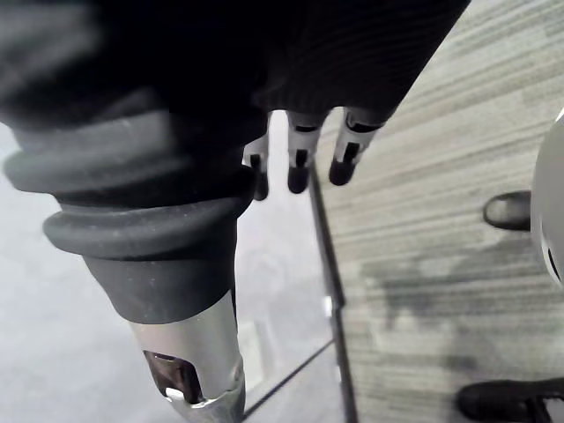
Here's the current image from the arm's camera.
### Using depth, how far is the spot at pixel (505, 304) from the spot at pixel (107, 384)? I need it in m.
0.588 m

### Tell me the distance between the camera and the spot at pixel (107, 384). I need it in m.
0.220 m

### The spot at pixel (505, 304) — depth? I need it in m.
0.457 m

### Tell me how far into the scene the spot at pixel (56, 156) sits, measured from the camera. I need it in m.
0.050 m

